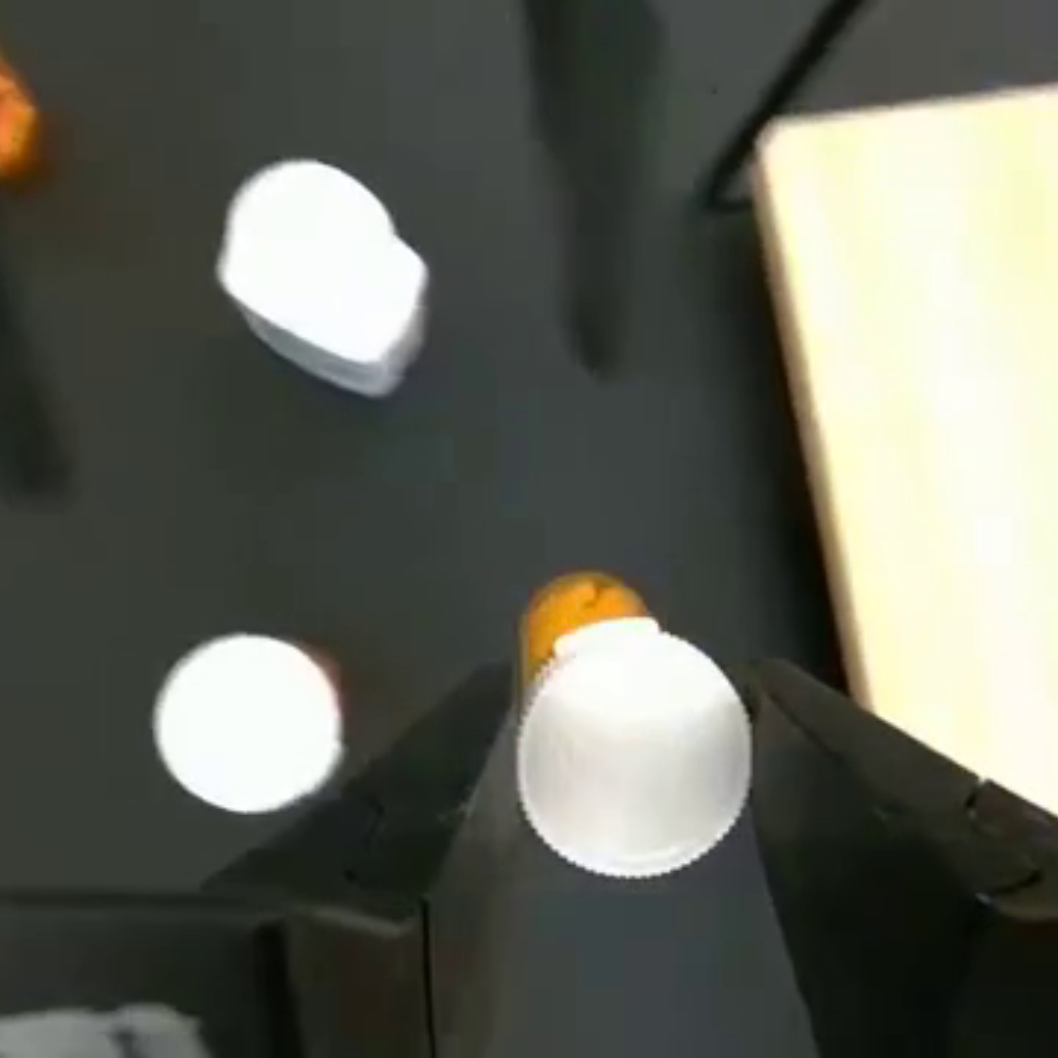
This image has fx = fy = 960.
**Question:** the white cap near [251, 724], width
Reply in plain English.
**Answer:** The breadth of the white cap near [251, 724] is about 0.048m.

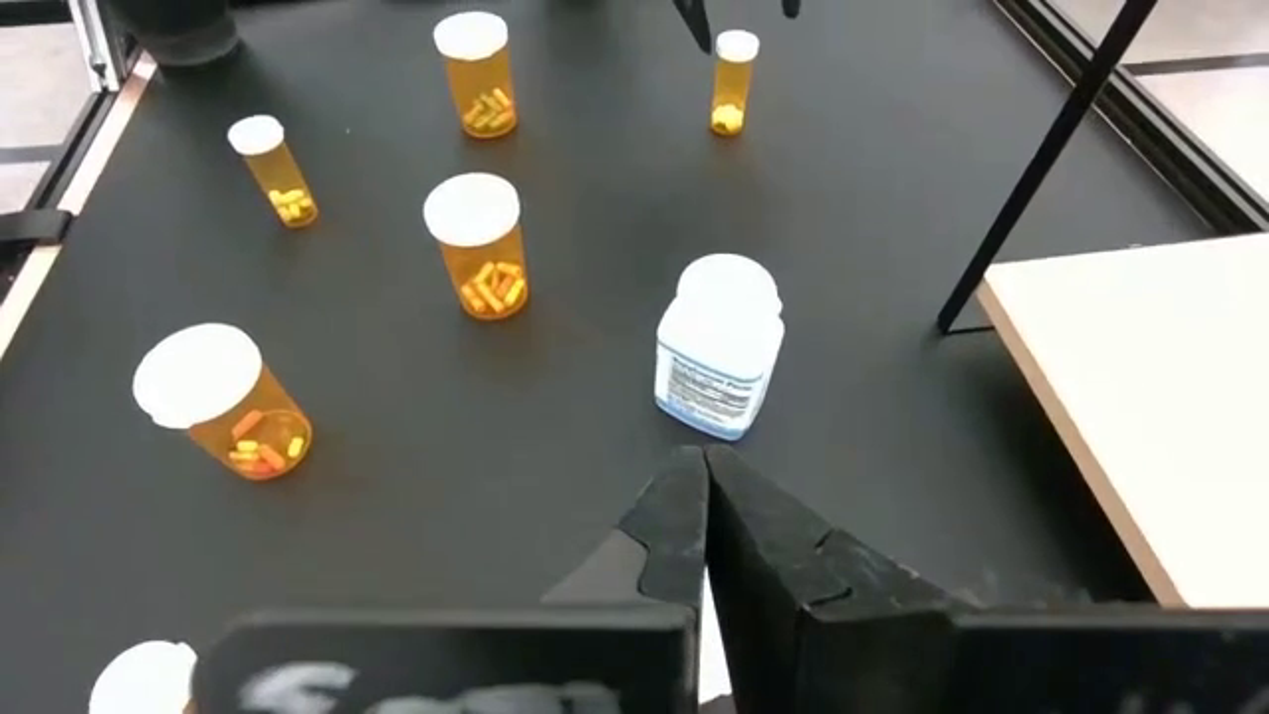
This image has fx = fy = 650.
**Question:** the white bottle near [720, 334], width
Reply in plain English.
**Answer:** The breadth of the white bottle near [720, 334] is about 0.049m.

